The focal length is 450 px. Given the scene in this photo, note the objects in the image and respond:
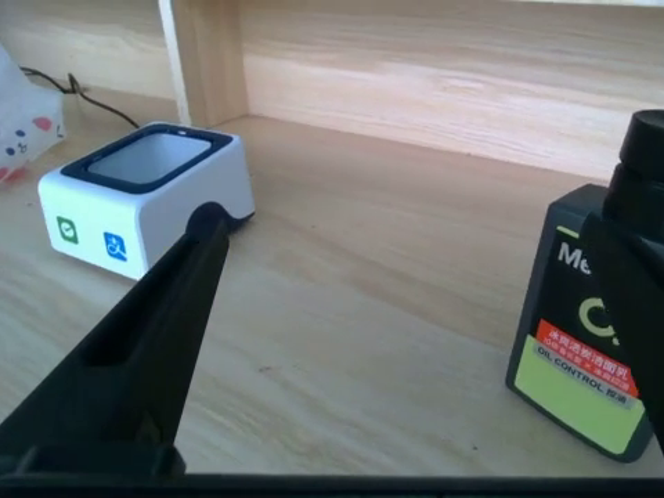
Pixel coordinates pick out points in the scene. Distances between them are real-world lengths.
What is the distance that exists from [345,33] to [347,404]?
41.1 cm

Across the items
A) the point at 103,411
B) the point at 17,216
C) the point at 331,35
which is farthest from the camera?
the point at 331,35

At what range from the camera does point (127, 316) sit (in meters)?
0.09

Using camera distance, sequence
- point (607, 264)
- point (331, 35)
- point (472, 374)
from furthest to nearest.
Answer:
point (331, 35) → point (472, 374) → point (607, 264)

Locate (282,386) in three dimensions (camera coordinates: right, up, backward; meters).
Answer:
(-0.023, -0.067, -0.224)

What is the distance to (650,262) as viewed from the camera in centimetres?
9.2

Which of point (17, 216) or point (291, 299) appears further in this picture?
point (17, 216)

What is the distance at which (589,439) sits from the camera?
18.1 cm

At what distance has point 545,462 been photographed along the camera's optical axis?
0.18 metres

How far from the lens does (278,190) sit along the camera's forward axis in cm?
41.7

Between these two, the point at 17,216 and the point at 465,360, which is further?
the point at 17,216

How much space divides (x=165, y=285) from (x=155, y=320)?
0.01 meters

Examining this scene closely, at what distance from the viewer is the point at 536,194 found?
1.246 feet

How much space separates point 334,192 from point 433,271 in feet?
0.47

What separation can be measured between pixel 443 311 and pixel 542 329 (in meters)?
0.08

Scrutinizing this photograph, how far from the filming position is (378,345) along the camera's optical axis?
24.3cm

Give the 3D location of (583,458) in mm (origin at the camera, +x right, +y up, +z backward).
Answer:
(106, -89, -180)

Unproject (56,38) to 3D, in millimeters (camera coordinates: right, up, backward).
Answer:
(-427, 329, -745)

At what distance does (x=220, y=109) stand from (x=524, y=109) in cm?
36.5

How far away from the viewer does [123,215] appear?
0.27 metres

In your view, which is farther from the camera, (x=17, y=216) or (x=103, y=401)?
(x=17, y=216)

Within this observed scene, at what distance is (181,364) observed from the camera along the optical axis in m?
0.09

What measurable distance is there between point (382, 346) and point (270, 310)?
0.235ft
